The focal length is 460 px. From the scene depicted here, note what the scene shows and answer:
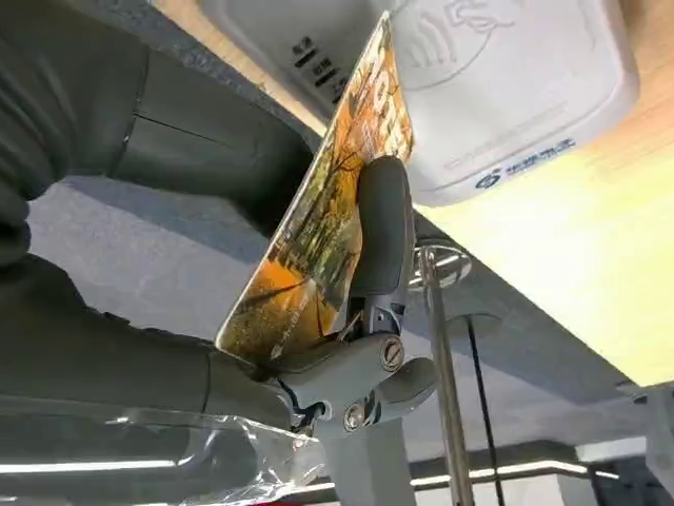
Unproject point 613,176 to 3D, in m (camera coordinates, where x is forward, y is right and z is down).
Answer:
(0.216, 0.133, -0.037)

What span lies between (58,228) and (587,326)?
1.526 m

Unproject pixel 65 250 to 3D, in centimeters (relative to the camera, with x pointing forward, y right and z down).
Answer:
(153.7, -91.1, -0.9)

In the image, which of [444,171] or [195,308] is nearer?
[444,171]

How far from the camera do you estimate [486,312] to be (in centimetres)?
210.9

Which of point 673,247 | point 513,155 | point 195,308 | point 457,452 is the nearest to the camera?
point 513,155

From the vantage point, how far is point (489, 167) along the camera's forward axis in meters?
0.164

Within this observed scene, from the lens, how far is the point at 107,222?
1422mm

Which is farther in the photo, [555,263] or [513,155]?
[555,263]

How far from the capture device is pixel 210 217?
1422 millimetres

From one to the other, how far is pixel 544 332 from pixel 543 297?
2.256 metres

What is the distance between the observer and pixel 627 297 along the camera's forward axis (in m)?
0.323

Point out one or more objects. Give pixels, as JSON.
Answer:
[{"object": "orange picture-printed card", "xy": [324, 212]}, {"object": "white rounded card reader", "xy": [498, 73]}]

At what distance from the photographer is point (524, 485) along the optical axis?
4655mm

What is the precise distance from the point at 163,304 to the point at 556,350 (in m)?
2.105

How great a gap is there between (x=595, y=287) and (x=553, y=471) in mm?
5349

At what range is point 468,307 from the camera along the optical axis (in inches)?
80.47

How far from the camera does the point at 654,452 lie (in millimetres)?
2886
